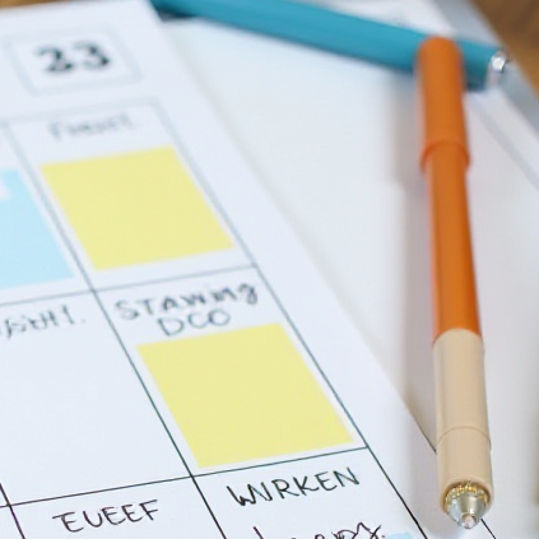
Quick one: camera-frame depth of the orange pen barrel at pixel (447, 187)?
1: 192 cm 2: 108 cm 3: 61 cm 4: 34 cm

3: 61 cm

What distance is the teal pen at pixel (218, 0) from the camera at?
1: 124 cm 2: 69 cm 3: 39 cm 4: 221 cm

2: 69 cm

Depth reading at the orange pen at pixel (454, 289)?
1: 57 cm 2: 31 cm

1: 57 cm

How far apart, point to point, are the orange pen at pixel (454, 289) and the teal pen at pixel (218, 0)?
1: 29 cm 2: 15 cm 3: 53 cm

2: 15 cm

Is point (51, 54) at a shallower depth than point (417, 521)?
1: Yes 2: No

2: No

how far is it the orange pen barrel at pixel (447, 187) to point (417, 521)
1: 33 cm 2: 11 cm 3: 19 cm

2: 11 cm

